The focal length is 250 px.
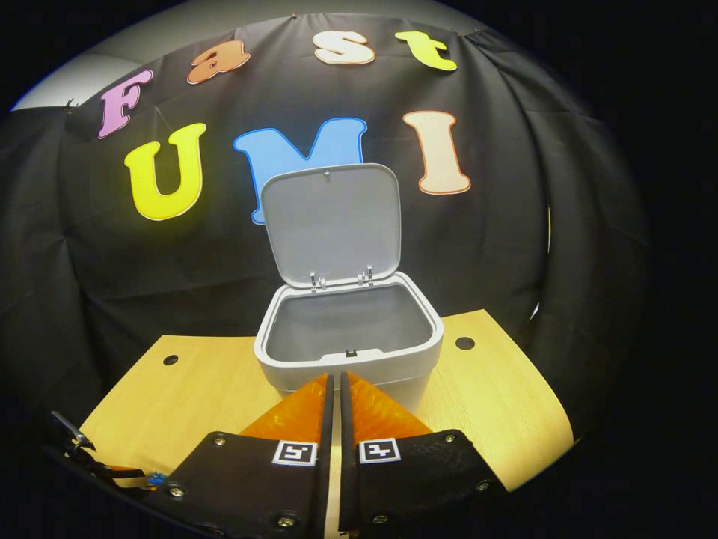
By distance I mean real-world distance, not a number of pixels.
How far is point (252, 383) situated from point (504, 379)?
603 mm

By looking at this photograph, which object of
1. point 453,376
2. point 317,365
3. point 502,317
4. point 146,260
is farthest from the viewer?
point 502,317

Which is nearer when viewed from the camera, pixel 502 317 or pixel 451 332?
pixel 451 332

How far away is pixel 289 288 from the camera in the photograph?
38.0 cm

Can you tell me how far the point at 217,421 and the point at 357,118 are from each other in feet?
2.955

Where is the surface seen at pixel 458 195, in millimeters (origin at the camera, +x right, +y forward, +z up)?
(300, 640, 251)

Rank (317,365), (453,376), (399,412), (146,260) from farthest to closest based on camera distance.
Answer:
(146,260) → (453,376) → (317,365) → (399,412)

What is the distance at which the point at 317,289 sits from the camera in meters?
0.385

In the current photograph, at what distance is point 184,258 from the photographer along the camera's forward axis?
569 mm

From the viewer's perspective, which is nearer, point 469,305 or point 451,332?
point 451,332

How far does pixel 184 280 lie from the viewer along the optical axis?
1.947ft

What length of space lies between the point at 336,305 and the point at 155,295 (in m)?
0.664

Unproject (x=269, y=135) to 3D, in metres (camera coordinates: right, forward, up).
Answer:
(-0.223, 0.500, 0.400)

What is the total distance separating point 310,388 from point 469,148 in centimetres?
77.2

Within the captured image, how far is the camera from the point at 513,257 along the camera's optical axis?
2.339 feet

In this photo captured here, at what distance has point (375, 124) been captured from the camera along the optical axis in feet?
1.757

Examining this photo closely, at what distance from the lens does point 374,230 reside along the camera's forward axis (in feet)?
1.199

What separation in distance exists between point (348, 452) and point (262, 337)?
0.211 metres

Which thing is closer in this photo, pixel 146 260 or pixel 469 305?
pixel 146 260

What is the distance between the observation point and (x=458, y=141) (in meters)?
0.574

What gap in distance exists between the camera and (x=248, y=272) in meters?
0.638

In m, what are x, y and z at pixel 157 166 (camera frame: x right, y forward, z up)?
(-0.558, 0.427, 0.342)

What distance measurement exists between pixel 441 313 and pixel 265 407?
630 mm
